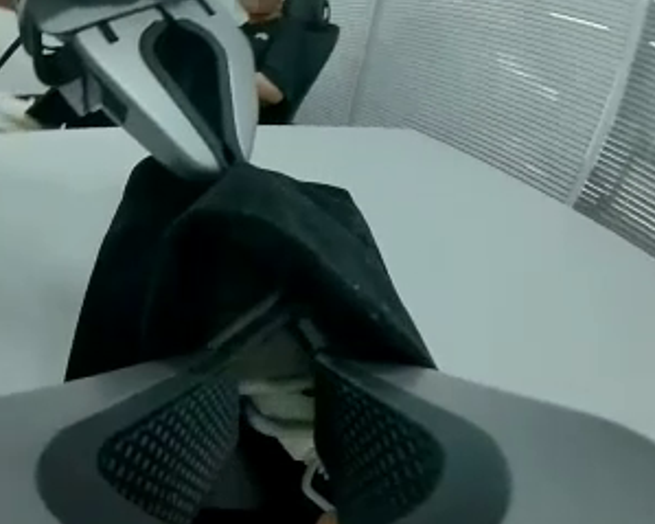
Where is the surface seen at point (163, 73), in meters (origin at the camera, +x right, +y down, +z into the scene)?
(-0.078, -0.088, 0.129)

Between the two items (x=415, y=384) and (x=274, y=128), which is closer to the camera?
(x=415, y=384)

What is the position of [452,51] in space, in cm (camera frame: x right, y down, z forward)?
(50.1, -77.4, 107.9)

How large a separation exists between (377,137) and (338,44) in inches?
44.54

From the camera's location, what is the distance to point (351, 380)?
0.10 metres

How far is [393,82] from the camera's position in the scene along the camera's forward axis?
1304 mm

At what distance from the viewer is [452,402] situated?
8.1cm

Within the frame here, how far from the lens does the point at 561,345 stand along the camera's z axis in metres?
0.27

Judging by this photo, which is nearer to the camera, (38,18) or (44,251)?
(38,18)

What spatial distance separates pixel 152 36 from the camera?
126mm

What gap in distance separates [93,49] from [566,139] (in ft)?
4.05

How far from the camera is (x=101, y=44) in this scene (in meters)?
0.11

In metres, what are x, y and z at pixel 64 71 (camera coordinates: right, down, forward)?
(-0.144, -0.100, 0.128)

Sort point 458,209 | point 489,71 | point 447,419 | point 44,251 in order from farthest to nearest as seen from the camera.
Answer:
1. point 489,71
2. point 458,209
3. point 44,251
4. point 447,419

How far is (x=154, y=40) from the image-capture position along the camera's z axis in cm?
12.7

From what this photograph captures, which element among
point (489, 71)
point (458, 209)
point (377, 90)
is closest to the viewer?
point (458, 209)

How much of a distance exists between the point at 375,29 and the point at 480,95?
0.59m

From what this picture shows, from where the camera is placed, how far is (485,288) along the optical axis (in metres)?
0.31

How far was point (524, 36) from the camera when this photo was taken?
88.4 cm

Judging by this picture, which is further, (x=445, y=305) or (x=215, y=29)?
(x=445, y=305)

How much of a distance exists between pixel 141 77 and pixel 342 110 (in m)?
1.58

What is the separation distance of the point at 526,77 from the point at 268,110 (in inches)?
34.54

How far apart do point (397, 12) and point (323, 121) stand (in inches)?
26.50
